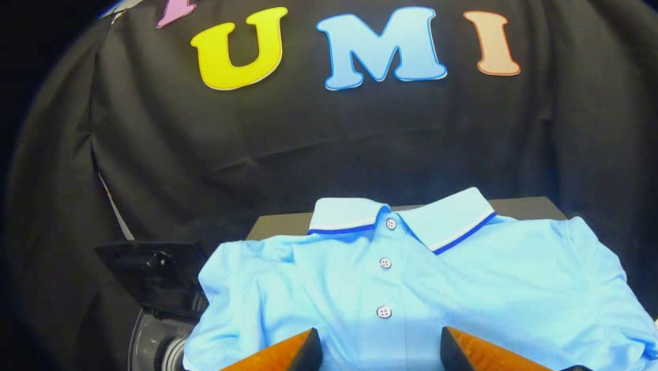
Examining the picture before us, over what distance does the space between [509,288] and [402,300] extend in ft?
0.245

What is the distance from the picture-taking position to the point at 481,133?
70.1cm

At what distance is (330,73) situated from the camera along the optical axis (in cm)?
71.0

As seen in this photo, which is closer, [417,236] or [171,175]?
[417,236]

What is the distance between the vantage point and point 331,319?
0.147m

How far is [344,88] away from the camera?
723 millimetres

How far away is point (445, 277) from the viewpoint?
15.3cm

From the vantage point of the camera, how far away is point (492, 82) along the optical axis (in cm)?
63.2

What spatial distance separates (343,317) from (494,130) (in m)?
0.806

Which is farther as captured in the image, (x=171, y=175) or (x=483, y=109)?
(x=171, y=175)

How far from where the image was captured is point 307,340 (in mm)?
119

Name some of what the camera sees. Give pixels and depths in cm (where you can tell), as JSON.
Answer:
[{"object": "collar", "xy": [411, 217], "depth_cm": 21.8}, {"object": "light blue polo shirt", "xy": [419, 301], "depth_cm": 14.2}, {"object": "dark table", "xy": [533, 207], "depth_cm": 22.6}, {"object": "washing machine", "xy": [157, 345]}]

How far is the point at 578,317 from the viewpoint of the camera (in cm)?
8.3

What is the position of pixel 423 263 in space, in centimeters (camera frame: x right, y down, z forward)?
(6.7, 6.4, 16.9)

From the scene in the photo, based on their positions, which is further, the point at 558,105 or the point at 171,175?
the point at 171,175

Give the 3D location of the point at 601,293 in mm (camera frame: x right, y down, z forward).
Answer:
(189, 80, 87)

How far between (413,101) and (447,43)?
0.818ft

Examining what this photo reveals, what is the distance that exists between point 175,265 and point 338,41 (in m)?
0.752
